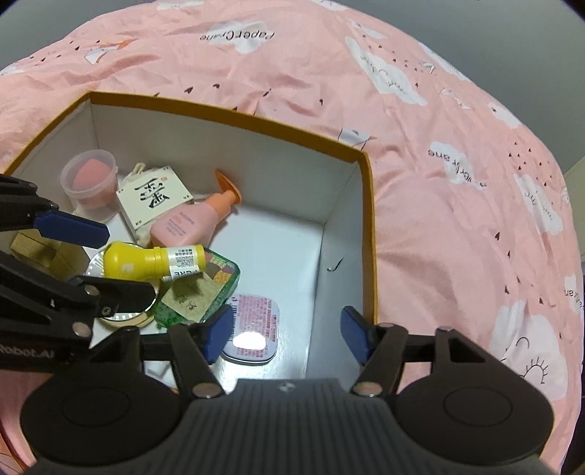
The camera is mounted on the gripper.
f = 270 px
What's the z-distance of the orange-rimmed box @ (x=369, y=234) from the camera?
About 18.1cm.
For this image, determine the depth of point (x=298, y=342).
24.2cm.
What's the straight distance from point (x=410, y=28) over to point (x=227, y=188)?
Roughly 185.1cm in a straight line.
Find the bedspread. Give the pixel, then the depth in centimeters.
(x=438, y=154), 45.4cm
